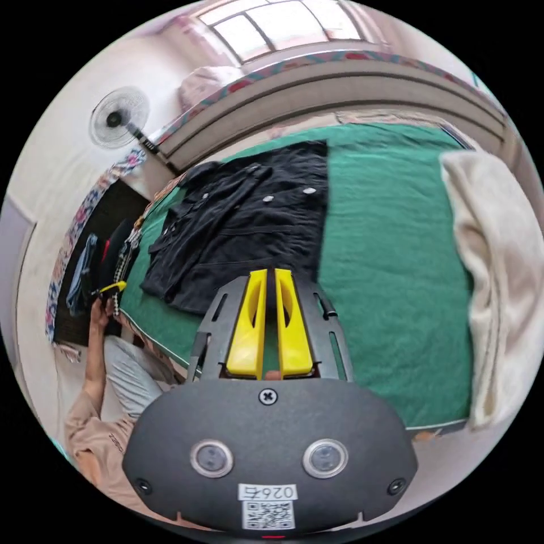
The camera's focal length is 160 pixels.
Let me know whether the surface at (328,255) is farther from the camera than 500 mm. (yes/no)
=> no
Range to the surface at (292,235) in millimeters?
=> 445 mm
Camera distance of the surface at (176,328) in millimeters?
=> 556 mm
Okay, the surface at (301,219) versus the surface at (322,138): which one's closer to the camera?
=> the surface at (301,219)
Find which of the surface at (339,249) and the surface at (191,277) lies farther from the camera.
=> the surface at (191,277)
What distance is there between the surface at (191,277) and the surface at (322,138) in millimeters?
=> 888 mm
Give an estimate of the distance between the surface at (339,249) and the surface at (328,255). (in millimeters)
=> 32 mm
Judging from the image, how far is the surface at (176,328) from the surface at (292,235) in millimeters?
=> 561 mm
